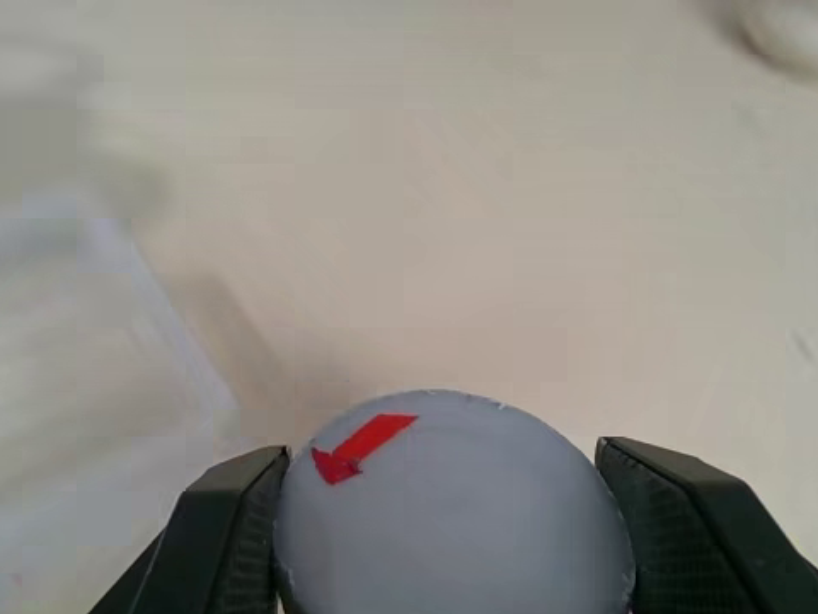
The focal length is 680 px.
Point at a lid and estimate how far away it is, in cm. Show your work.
Location: (452, 550)
Edge pixels: (275, 562), (634, 562)
Apparent size = 634 - 275 = 359 px
Physical size ≈ 4.6 cm
Depth = focal length · physical size / apparent size = 680 · 4.6 / 359 = 8.7 cm
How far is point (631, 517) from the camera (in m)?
0.09
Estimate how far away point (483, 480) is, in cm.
8.9
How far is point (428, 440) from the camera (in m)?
0.10
